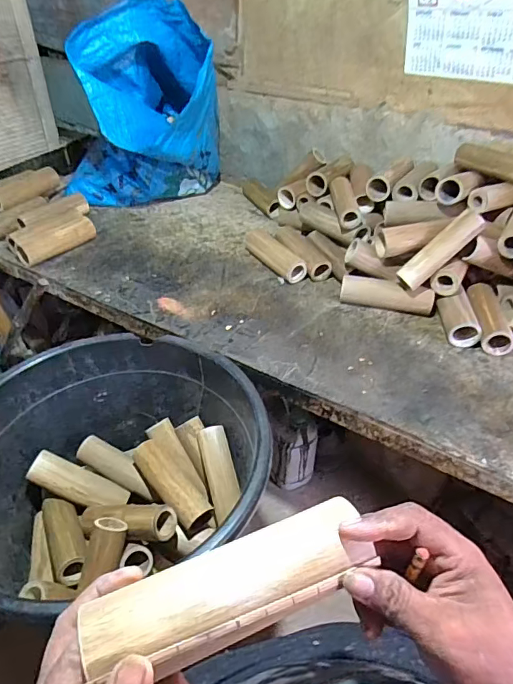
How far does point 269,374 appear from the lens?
2.623 ft

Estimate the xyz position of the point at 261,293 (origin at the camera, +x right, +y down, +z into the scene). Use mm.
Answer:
(11, -104, 992)

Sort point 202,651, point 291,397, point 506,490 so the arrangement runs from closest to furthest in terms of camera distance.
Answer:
point 202,651 → point 506,490 → point 291,397

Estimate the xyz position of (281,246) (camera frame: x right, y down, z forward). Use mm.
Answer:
(57, -214, 1042)

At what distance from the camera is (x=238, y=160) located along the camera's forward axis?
1423mm

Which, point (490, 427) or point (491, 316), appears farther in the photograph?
point (491, 316)

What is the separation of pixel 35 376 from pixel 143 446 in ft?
0.743

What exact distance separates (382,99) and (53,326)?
115.0cm

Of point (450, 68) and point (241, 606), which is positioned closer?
point (241, 606)

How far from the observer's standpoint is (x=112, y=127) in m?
1.011

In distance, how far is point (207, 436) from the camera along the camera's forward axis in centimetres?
84.6

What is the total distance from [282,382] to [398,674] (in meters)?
0.497

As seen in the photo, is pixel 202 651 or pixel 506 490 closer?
pixel 202 651

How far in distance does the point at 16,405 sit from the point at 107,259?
16.29 inches

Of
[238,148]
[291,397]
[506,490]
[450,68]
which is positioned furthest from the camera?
[238,148]

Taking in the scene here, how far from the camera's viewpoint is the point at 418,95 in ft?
3.653

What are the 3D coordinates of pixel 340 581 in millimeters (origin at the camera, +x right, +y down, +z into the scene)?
(51, 146, 282)

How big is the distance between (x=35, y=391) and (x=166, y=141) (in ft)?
1.976

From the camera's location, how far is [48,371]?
0.833 m

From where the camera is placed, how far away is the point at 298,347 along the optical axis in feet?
2.801

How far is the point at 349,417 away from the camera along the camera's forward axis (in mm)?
750

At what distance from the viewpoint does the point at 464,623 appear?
258mm

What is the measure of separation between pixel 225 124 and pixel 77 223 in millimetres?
550
